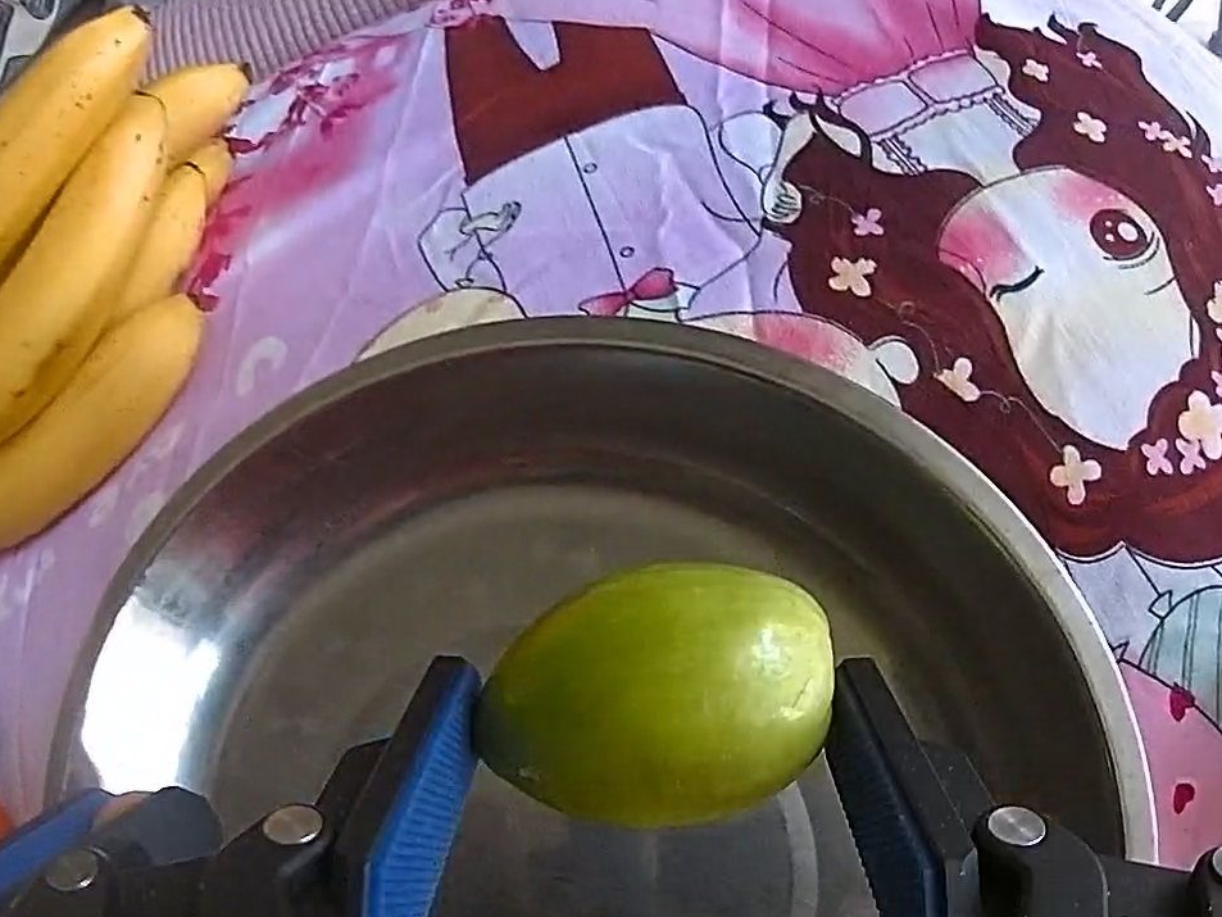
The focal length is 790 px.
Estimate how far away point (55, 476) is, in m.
0.210
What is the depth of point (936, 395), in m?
0.182
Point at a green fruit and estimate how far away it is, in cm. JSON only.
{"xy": [668, 693], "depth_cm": 10.0}
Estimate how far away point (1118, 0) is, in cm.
25.2
